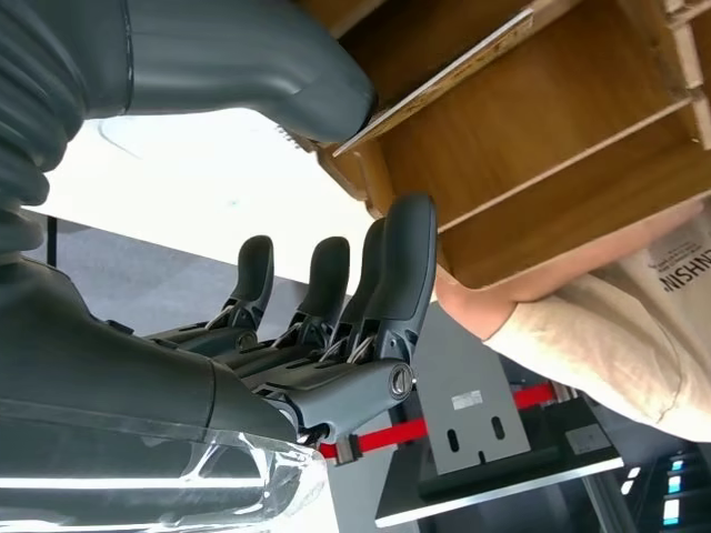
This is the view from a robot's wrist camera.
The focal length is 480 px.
proximity winner the wooden tray @ (583,133) vs the surface at (391,140):
The wooden tray @ (583,133)
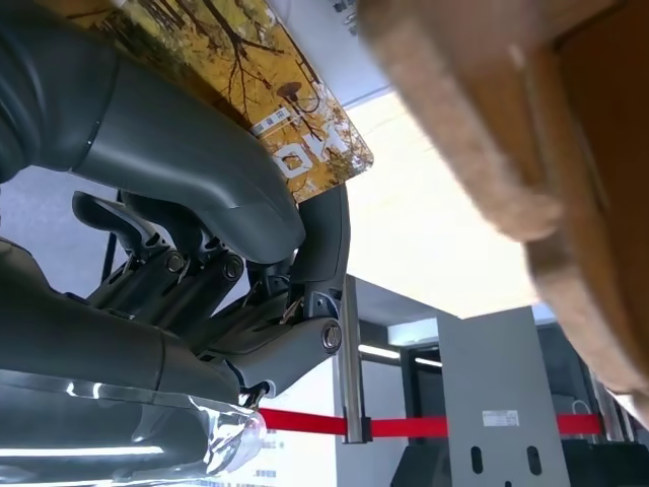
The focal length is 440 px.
proximity winner the surface at (451,331) vs the surface at (510,461):
The surface at (510,461)
